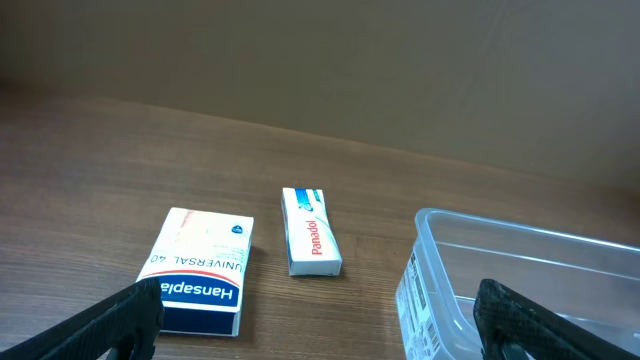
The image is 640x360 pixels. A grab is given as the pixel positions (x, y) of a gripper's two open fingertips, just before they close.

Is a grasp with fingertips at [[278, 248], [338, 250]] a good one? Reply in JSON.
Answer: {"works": true}

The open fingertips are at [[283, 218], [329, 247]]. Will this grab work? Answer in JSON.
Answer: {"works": false, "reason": "too_narrow"}

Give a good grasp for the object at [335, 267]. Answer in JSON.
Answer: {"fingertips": [[265, 240], [344, 239]]}

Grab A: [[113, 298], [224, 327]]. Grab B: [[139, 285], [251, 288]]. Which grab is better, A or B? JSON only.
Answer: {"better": "B", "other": "finger_hits_object"}

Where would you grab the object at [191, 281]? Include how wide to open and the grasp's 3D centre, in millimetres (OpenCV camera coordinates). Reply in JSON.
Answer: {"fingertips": [[144, 275], [251, 290]], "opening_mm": 90, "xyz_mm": [-104, 88, 276]}

